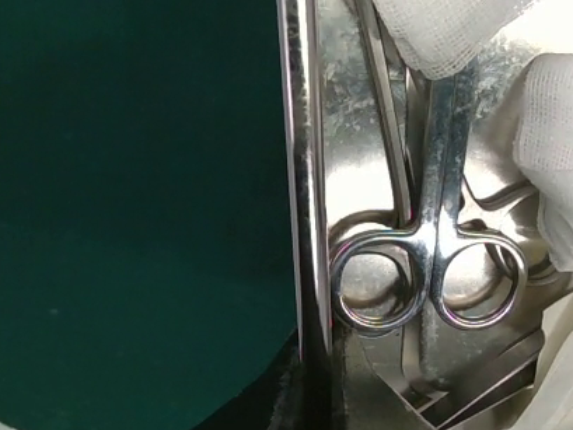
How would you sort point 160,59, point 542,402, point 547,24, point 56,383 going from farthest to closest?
point 56,383, point 160,59, point 542,402, point 547,24

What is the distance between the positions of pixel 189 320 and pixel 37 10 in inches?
5.02

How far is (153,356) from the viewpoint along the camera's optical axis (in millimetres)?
238

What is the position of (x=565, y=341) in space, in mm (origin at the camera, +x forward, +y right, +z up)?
(176, 96, -44)

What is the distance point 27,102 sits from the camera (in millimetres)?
208

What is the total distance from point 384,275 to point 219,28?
11.2 centimetres

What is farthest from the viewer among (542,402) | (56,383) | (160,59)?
(56,383)

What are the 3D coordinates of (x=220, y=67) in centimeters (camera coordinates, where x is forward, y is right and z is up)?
(21.7, -2.4, 5.6)

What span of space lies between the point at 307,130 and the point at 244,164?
0.424 ft

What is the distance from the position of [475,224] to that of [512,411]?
7.1 centimetres

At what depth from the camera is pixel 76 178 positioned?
217 millimetres

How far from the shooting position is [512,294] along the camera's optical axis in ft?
0.585

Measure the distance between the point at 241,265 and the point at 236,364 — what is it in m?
0.047

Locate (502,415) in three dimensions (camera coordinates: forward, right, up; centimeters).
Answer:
(18.5, 7.8, -7.2)

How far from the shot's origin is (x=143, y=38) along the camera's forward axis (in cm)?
21.0

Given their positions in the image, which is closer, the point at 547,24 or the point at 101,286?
the point at 547,24

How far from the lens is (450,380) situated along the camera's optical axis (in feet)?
0.619

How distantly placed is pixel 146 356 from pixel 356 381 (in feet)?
0.514

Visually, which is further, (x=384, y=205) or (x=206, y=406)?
(x=206, y=406)

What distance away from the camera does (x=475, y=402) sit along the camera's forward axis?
7.34 inches

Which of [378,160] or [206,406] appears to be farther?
[206,406]

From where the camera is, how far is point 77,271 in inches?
8.84

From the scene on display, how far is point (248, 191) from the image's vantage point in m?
0.229
